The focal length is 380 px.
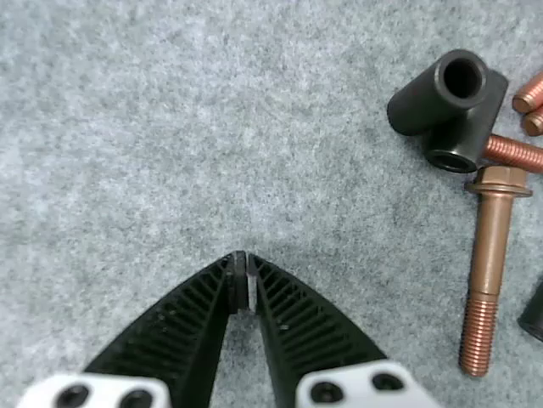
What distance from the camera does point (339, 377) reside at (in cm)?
7.5

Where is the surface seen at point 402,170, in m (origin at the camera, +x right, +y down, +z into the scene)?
(0.052, -0.010, 0.141)

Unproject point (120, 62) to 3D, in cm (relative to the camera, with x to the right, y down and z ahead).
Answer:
(-4.8, -4.7, 13.4)

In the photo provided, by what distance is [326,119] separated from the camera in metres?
0.14

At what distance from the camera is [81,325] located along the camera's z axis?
4.98 inches

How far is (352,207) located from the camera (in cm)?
13.7

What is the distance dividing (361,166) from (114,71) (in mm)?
92

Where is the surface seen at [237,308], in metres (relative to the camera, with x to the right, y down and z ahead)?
(-0.007, 0.036, 0.125)

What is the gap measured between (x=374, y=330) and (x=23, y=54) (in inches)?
6.07

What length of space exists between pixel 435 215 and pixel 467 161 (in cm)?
2.3

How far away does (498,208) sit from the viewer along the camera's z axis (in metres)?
0.14

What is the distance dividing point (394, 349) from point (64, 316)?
113 mm

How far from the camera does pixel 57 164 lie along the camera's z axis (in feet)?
0.42

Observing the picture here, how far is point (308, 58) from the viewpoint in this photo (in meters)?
0.14

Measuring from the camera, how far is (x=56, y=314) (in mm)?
125

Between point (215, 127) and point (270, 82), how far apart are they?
2.5 cm

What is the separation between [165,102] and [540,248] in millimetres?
150

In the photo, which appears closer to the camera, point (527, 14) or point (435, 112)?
point (435, 112)

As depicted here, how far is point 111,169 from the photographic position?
0.431ft
